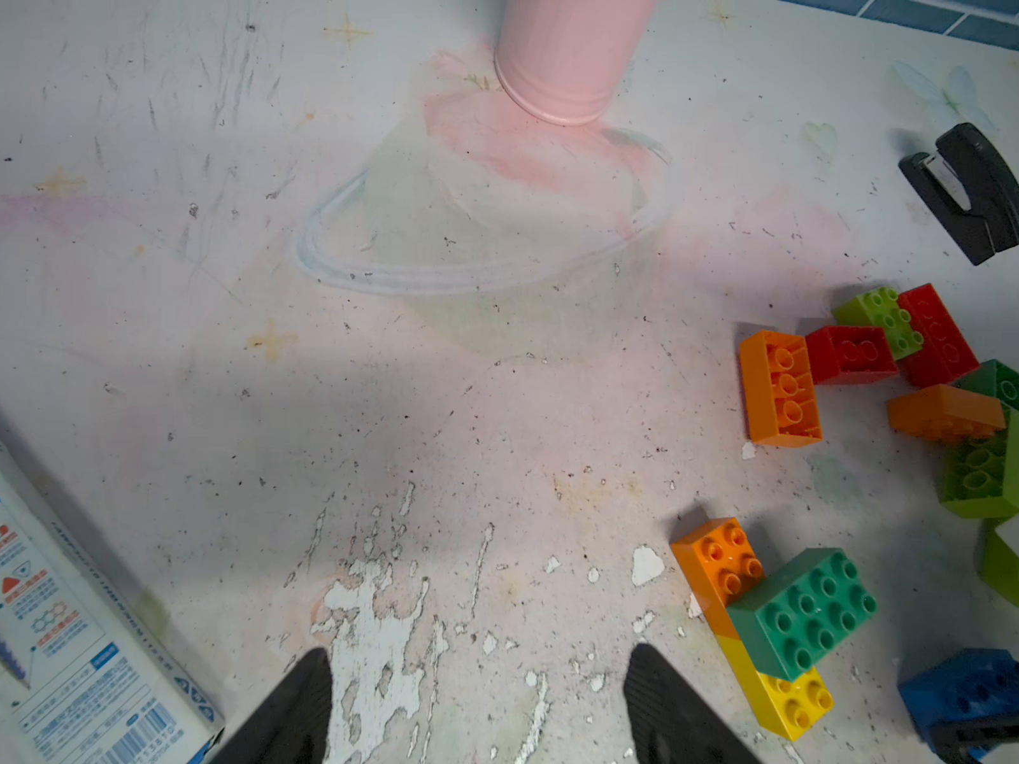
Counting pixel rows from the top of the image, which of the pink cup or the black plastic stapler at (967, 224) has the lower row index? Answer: the pink cup
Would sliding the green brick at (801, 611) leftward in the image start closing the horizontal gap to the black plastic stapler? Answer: no
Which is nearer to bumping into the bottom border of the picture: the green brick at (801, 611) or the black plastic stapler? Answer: the green brick
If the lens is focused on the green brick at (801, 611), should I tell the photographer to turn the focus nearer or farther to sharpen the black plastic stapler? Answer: farther
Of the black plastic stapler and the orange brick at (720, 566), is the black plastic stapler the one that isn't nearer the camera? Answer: yes
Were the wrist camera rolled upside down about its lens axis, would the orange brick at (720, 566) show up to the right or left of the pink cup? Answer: left
